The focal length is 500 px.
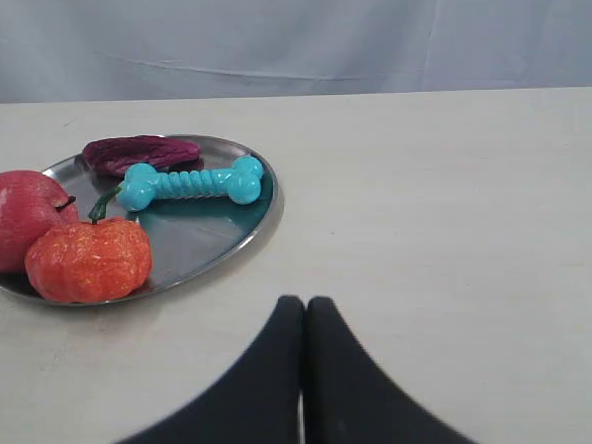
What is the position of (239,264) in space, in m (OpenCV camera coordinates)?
(-0.046, 0.035, 0.408)

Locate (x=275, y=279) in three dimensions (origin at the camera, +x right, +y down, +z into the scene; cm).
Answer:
(-1.6, 4.5, 39.2)

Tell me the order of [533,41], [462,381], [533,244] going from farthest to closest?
[533,41], [533,244], [462,381]

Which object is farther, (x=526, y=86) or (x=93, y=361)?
(x=526, y=86)

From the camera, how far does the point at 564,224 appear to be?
1.386 ft

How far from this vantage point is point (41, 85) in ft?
3.580

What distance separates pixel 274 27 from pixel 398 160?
1.942ft

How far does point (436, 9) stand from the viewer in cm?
94.4

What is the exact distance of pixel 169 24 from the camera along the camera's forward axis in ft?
3.286

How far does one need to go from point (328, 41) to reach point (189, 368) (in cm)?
82.7

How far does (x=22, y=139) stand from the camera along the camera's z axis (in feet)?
2.044

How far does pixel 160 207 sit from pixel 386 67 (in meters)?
0.700

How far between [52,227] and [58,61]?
2.690 ft

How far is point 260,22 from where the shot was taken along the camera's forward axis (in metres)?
0.990

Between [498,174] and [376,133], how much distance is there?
146 millimetres

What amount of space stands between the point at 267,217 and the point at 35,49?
0.878 m

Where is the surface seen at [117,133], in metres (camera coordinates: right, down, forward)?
(-0.223, -0.111, 0.621)

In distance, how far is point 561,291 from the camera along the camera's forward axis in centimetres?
36.2

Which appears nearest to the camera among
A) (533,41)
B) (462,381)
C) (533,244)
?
(462,381)

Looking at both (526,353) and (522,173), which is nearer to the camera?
(526,353)

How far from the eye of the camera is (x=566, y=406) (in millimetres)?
291

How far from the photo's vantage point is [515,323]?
342mm

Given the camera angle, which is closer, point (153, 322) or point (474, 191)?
point (153, 322)
